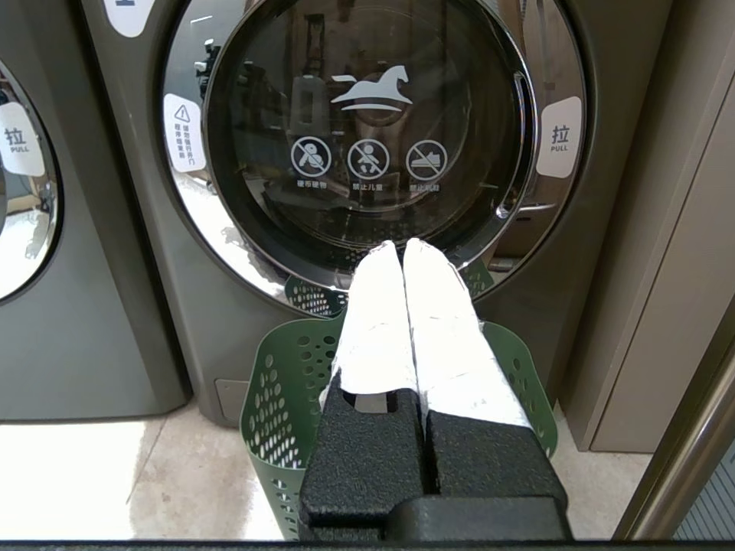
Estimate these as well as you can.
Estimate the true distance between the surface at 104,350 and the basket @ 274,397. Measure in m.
Looks like 0.342 m.
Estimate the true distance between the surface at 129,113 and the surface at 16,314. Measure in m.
Looks like 0.427 m.
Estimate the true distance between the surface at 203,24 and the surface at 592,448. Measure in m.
Looks like 0.923 m.
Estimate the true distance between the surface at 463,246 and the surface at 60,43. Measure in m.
Looks like 0.574 m.
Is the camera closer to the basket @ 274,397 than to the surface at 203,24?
no
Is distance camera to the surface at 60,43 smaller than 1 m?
yes
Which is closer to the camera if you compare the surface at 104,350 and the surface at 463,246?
The surface at 463,246 is the nearer one.
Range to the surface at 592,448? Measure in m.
The camera is 0.910 m from the surface at 592,448.
